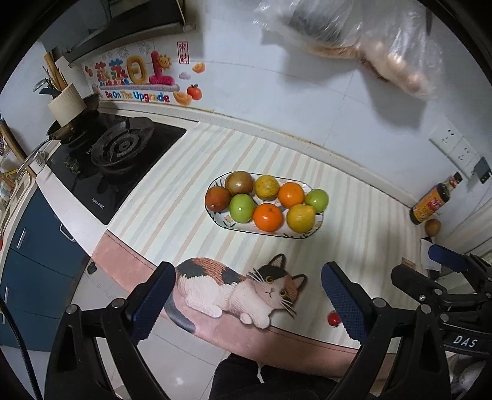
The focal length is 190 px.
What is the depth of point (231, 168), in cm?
50.9
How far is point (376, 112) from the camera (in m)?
0.343
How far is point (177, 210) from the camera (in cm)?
43.7
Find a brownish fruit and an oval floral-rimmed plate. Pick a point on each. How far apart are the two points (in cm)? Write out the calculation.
Brownish fruit: pixel (217, 198), depth ≈ 38.4 cm
Oval floral-rimmed plate: pixel (223, 218), depth ≈ 41.9 cm
Difference in the image plane ≈ 4.4 cm
Depth difference = 41.9 − 38.4 = 3.5 cm
Distance = √(difference in the image plane² + depth difference²) = √(4.4² + 3.5²) = 5.6 cm
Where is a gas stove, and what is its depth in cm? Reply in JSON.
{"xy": [103, 161], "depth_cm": 46.7}
